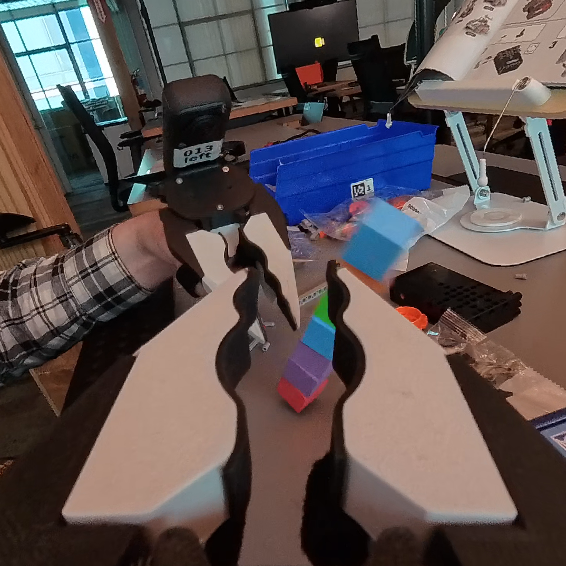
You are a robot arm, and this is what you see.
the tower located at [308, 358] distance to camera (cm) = 30.2
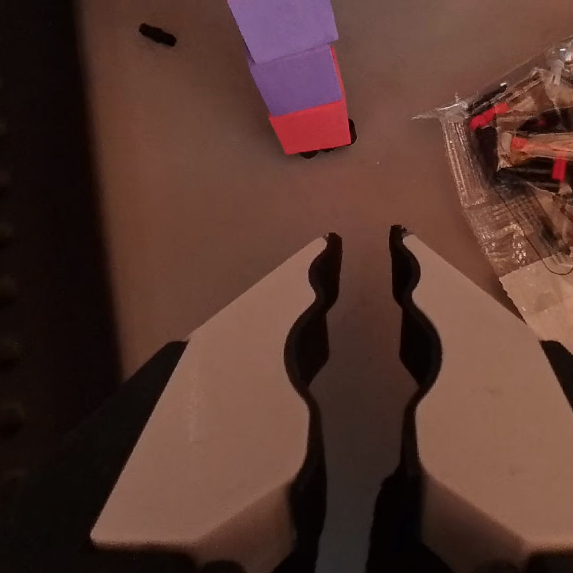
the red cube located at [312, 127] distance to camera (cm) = 18.8
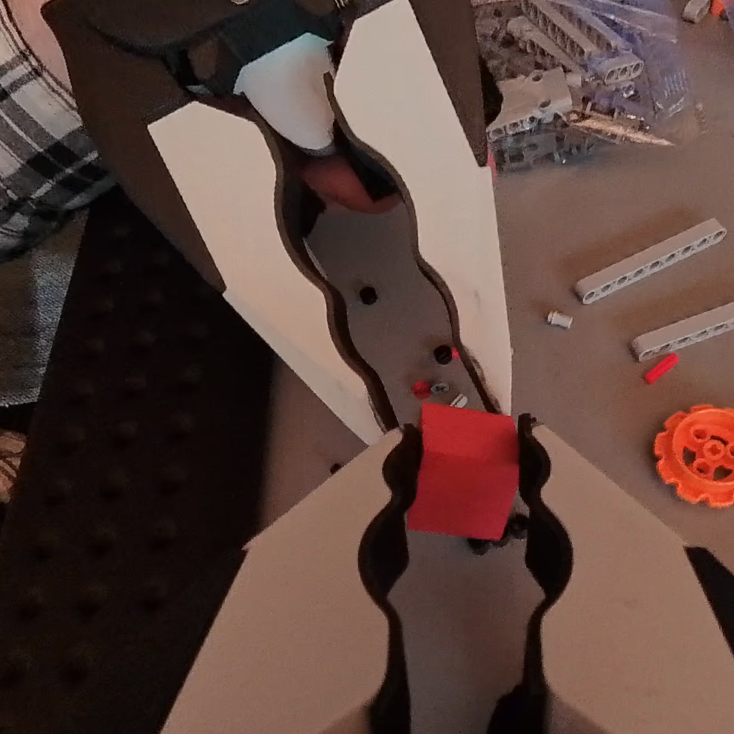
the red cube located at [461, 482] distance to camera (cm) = 14.0
